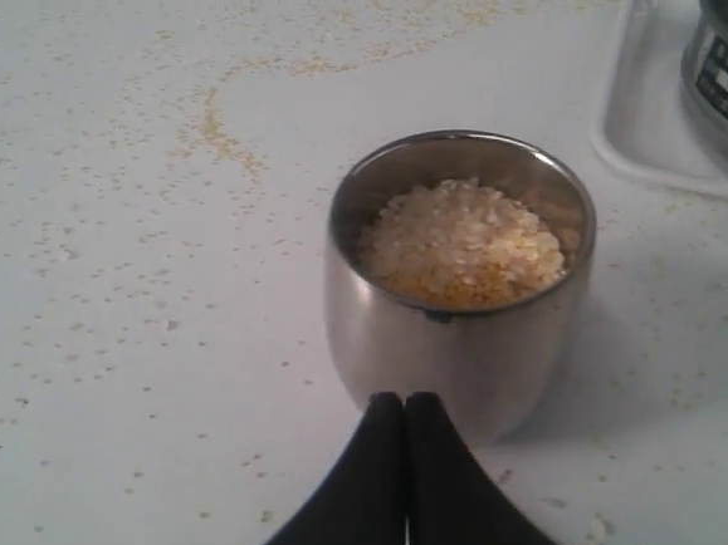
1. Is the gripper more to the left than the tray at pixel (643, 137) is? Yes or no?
yes
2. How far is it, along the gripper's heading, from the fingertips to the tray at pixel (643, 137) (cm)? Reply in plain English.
In the gripper's forward direction, the gap from the tips to the tray at pixel (643, 137) measures 20 centimetres.
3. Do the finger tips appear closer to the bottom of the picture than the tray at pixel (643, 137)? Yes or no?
Yes.
